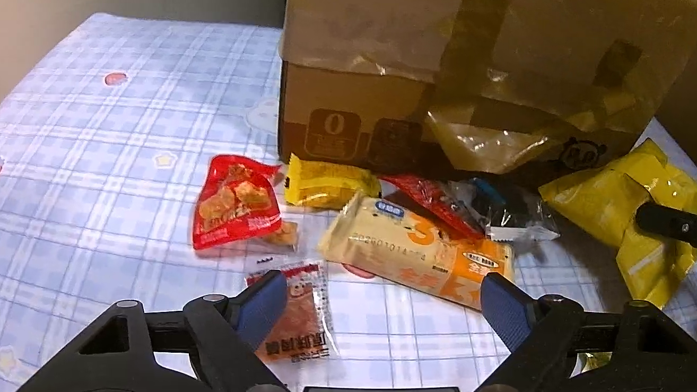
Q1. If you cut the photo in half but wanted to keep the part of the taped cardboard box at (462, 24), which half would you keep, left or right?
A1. Right.

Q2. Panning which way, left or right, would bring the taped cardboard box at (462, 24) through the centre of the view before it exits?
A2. Right.

